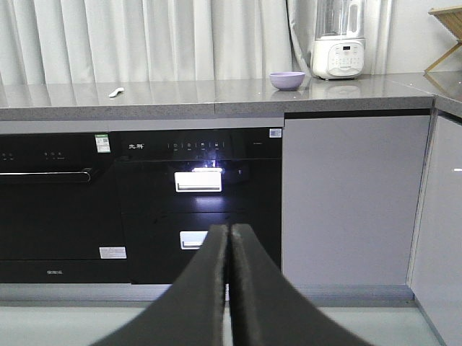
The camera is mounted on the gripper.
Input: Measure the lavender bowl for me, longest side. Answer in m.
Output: 0.11
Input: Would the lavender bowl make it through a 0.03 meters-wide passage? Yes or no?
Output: no
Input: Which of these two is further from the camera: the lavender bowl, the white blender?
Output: white blender
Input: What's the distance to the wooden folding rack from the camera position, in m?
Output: 1.46
